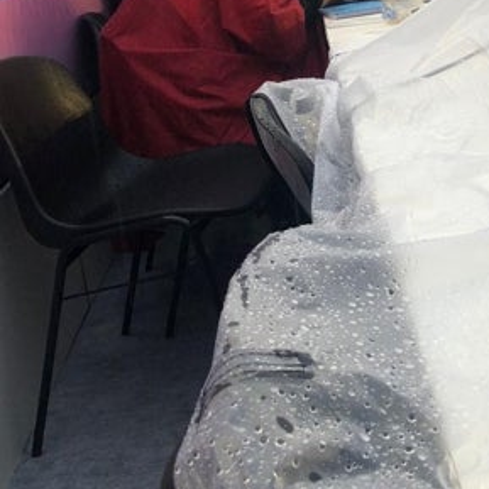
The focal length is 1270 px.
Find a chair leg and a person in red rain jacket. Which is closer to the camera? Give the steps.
Chair leg: pixel (49, 354), depth: about 259.8 cm
Person in red rain jacket: pixel (205, 22), depth: about 304.9 cm
Depths: 259.8 < 304.9
Answer: chair leg
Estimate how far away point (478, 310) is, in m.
1.605
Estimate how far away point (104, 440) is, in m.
2.615
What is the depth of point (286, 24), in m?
2.981
